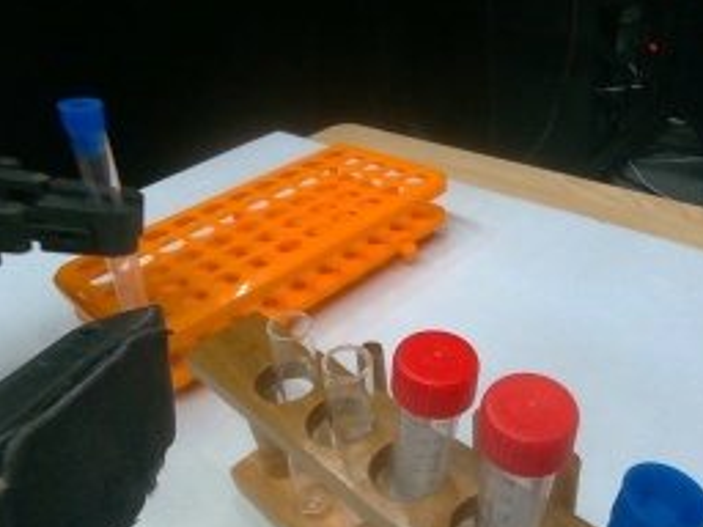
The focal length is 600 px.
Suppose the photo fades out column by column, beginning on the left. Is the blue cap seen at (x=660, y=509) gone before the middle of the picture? No.
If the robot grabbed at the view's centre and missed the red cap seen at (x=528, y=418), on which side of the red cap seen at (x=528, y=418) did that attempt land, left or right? Left.
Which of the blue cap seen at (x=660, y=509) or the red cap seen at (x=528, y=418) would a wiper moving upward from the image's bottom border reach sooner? The blue cap.
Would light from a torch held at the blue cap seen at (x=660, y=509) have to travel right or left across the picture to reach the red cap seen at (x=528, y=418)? Left.
